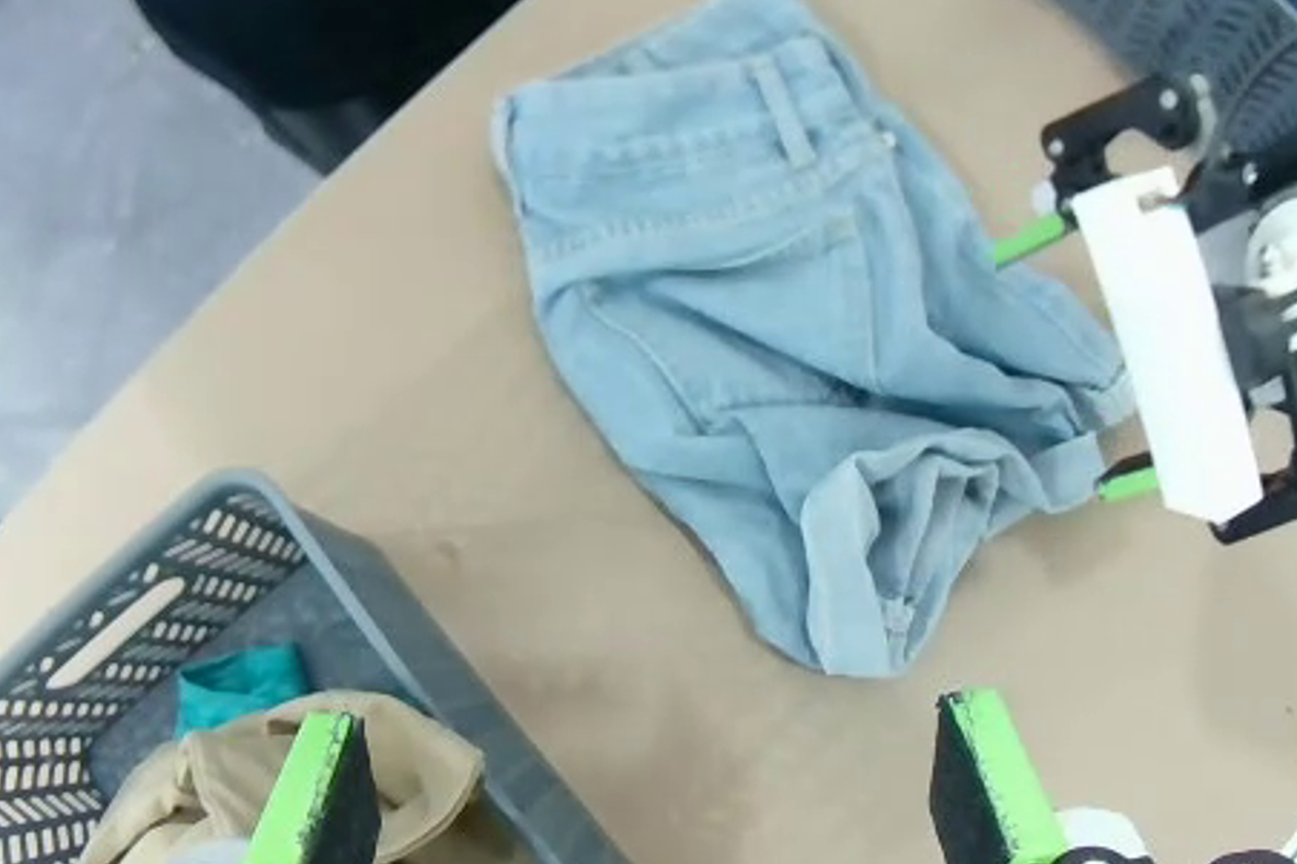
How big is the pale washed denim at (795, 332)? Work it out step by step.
Real size ≈ 27.6 cm
Edge pixels: (563, 78), (982, 538)
Size in the image = sqrt((982 - 563)^2 + (538 - 78)^2) = 622 px
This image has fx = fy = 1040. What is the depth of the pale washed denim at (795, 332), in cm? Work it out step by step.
Depth = focal length * real size / size in the image = 1040 * 27.6 / 622 = 46.1 cm
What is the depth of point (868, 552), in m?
0.413
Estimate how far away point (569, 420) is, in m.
0.486
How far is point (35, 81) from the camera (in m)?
1.627
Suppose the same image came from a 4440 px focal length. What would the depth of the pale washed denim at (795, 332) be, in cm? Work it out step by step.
Depth = focal length * real size / size in the image = 4440 * 27.6 / 622 = 197.0 cm
